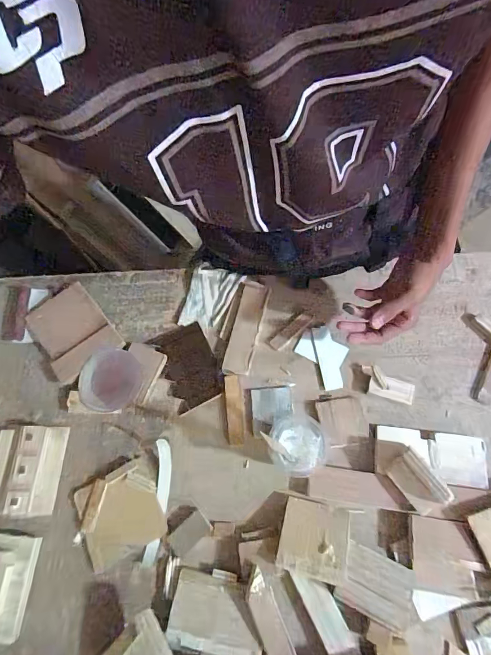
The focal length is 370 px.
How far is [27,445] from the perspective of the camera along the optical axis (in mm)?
530

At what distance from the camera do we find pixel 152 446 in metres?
0.553

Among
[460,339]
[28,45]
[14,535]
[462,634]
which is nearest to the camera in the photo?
[28,45]

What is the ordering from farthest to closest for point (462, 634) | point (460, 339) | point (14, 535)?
point (460, 339) → point (14, 535) → point (462, 634)

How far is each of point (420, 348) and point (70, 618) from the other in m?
0.621

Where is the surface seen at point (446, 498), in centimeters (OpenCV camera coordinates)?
(23.9, 20.4, 44.1)

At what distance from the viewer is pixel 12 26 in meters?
0.165

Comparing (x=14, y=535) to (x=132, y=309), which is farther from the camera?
(x=132, y=309)

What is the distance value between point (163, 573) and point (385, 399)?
38.8cm

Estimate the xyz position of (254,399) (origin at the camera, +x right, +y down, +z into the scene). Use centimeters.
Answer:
(1.4, 10.9, 56.3)

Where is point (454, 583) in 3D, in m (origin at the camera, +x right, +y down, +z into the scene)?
(0.253, 0.309, 0.447)

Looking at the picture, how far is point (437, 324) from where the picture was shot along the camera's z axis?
1.973ft

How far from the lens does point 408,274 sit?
46.4 centimetres

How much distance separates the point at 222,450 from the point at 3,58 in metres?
0.483

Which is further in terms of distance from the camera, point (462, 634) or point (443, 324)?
point (443, 324)

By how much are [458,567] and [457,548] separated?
20mm

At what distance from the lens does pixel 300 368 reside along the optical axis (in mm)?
582

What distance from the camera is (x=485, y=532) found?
1.479 feet

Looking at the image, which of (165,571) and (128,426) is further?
(128,426)

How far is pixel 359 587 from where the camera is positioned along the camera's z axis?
431mm

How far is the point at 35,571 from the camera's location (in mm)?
505

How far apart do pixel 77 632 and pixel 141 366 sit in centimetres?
35.0

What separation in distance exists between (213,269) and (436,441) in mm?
440
